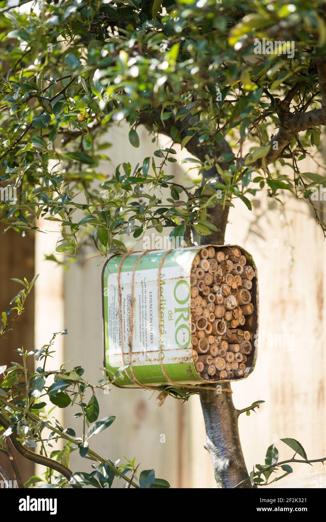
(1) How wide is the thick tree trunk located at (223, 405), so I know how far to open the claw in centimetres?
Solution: Probably around 3.7 centimeters.
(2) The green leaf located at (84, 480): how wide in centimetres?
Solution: Probably around 1.4 centimeters.
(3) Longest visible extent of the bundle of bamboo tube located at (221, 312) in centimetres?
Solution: Around 14.5 centimeters long.
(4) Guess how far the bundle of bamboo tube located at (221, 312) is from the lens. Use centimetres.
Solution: I'd say 91.2 centimeters.
